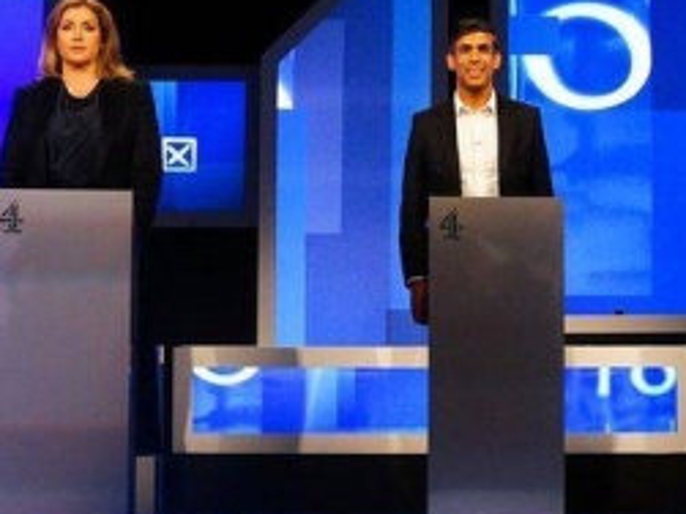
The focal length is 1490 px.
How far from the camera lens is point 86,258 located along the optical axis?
344 cm

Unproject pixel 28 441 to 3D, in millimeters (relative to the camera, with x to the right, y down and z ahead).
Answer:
(-728, 428, 3428)

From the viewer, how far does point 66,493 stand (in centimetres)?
344

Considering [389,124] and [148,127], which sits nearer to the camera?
[148,127]

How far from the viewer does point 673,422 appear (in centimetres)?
510

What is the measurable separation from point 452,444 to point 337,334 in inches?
63.8

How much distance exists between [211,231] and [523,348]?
1.96 meters

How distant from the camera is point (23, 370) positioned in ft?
11.2

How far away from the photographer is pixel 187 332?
5454 mm

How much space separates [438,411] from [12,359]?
41.9 inches

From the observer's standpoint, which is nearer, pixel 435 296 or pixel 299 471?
pixel 435 296

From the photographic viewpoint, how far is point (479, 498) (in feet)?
12.3

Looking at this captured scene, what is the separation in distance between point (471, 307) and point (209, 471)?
5.32ft

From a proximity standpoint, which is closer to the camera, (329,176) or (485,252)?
(485,252)

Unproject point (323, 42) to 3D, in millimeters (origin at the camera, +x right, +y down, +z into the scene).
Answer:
(-70, -781, 5422)

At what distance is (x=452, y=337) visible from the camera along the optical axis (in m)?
3.75

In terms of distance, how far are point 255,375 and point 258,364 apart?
0.04m

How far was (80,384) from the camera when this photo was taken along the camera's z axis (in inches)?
135

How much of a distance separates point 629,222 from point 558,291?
160 cm

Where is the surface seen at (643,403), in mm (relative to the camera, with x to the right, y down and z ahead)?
(1013, 493, 5121)

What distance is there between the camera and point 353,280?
5.35 m
